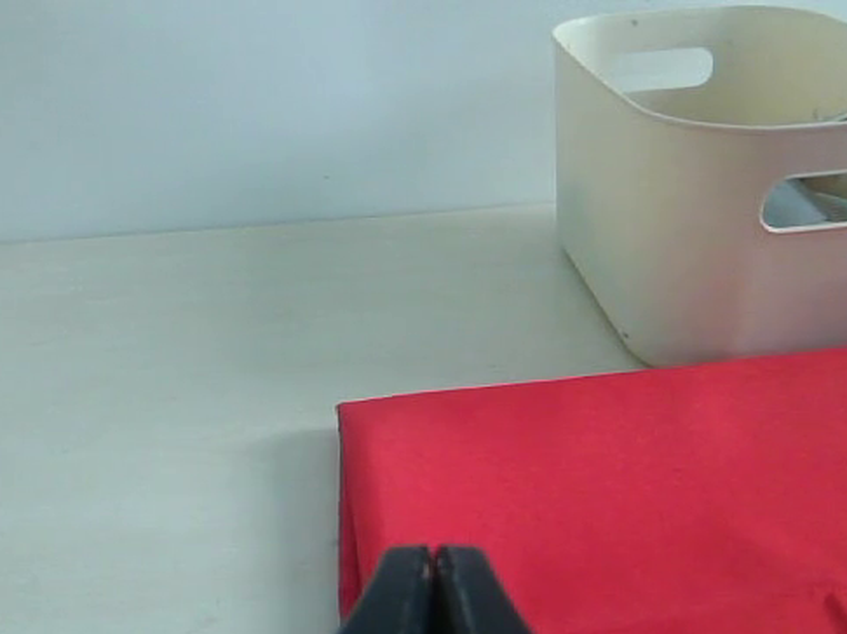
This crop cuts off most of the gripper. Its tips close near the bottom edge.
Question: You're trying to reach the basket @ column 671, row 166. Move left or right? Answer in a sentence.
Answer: Horizontally, the basket @ column 671, row 166 is offset from the gripper to the right.

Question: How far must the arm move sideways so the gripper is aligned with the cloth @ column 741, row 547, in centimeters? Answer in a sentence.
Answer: The lateral move that lines the hand up with the cloth @ column 741, row 547 is 12.6 centimeters to the right.

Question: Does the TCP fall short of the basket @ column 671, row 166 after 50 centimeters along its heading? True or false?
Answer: false

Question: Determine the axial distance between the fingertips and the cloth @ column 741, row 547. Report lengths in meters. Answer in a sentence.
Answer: The axial distance from the jaws to the cloth @ column 741, row 547 is 0.207 meters.

